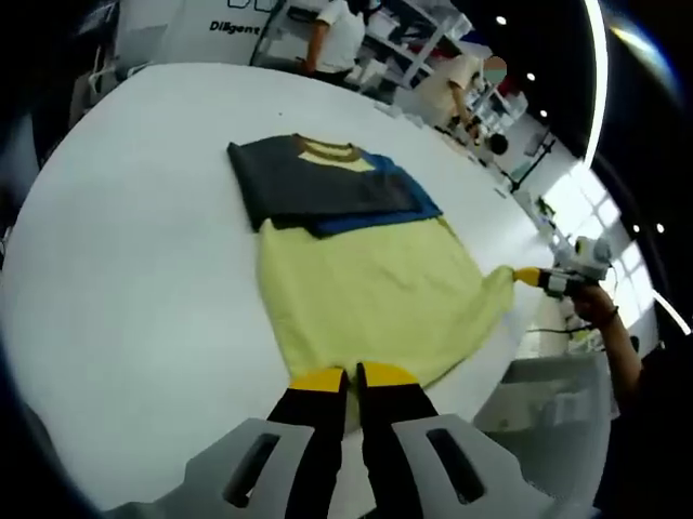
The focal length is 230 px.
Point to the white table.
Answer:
[130,216]

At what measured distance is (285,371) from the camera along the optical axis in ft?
0.48

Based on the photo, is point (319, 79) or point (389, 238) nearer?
point (389, 238)

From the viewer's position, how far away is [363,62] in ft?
5.86

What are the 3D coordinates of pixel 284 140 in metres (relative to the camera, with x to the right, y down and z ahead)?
(-0.106, -0.186, 0.315)

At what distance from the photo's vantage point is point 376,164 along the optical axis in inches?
16.14

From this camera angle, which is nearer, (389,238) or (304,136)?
(389,238)

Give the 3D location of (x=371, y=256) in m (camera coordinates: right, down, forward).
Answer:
(0.022, -0.003, 0.255)

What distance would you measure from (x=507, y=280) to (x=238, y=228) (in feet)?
1.27

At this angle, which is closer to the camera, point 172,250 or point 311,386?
point 311,386

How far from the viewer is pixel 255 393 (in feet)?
0.42

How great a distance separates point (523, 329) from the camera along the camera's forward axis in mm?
349

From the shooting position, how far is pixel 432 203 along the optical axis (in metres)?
0.41

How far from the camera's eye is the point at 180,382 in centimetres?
10.4

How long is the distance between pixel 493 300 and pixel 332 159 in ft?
1.09

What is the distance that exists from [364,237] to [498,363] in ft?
0.87

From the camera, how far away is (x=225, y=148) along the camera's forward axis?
0.25 m

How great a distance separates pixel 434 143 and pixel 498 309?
2.998ft
